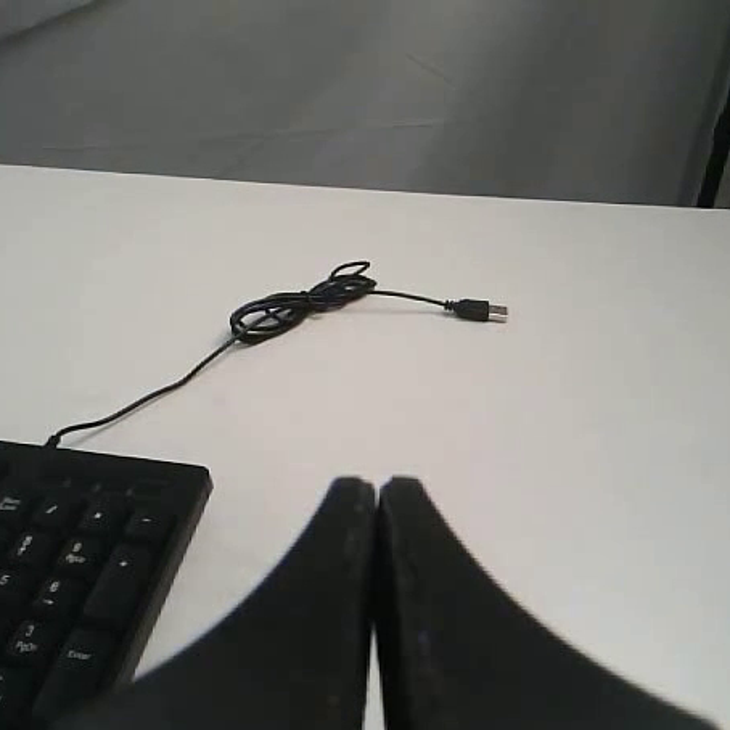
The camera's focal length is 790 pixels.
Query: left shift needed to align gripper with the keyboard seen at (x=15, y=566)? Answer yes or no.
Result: yes
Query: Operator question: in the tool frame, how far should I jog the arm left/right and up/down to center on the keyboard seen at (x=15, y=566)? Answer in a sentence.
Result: Aligning the claw with the keyboard seen at (x=15, y=566) in the gripper's own frame takes 0.127 meters to the left and 0.101 meters down.
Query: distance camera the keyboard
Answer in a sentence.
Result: The estimated depth of the keyboard from the camera is 0.290 meters.
